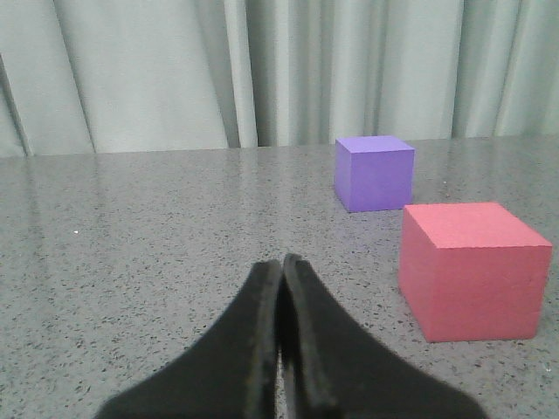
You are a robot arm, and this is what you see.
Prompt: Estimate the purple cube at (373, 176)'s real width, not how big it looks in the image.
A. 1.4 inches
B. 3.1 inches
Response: B.

